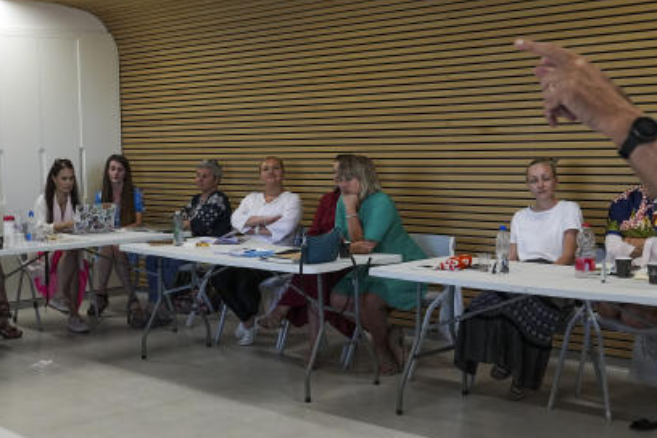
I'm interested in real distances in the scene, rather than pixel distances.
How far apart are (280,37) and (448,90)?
5.91 feet

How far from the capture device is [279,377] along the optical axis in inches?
250

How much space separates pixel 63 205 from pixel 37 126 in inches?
49.0

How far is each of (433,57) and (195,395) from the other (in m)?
3.24

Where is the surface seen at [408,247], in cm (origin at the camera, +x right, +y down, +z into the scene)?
(52, 19, 671)

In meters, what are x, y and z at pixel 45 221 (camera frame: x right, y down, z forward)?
(-2.51, 0.02, 8.53)

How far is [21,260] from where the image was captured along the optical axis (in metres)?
8.73

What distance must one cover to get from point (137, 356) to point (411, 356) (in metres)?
2.36

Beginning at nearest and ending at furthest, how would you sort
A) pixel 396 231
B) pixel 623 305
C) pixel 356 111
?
1. pixel 623 305
2. pixel 396 231
3. pixel 356 111

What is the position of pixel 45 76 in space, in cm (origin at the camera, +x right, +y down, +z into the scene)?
(-277, -140, 939)

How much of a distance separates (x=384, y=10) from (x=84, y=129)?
3.55m

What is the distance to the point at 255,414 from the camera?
216 inches

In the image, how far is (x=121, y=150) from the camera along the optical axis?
1018 centimetres

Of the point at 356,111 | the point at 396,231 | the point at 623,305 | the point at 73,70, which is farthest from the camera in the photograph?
the point at 73,70

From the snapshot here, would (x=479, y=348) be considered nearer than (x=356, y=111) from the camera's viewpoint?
Yes

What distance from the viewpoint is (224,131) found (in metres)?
9.15

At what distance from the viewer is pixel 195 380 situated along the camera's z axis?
626 centimetres

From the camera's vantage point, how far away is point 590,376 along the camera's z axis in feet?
21.3

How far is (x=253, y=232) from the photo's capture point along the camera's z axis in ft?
25.0

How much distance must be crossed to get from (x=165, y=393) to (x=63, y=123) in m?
4.45

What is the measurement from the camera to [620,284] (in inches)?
191

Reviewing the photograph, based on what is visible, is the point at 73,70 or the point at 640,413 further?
the point at 73,70

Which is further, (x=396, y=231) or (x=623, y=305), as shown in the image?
(x=396, y=231)
